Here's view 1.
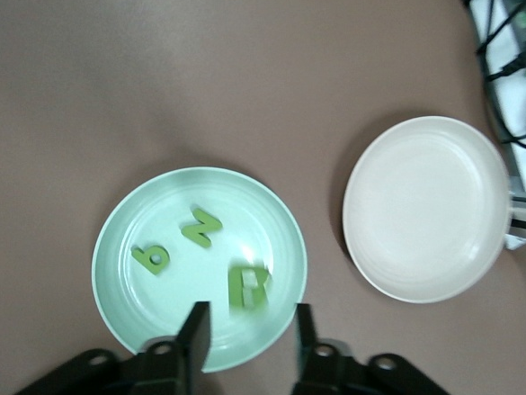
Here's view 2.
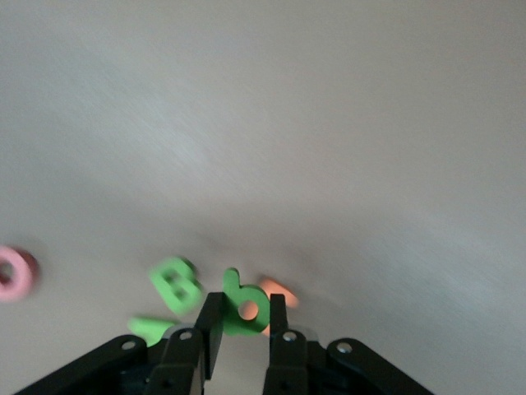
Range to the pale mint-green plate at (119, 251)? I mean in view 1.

31.8 centimeters

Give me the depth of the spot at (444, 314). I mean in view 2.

21.1 centimeters

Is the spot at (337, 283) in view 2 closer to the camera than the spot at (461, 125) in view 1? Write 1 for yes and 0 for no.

1

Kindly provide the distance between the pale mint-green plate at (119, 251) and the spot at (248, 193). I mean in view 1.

12.9 centimeters

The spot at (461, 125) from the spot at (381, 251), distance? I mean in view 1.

15.4 centimeters

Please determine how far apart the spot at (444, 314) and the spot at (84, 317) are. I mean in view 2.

23.8 centimeters

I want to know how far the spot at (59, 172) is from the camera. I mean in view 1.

31.9 centimeters

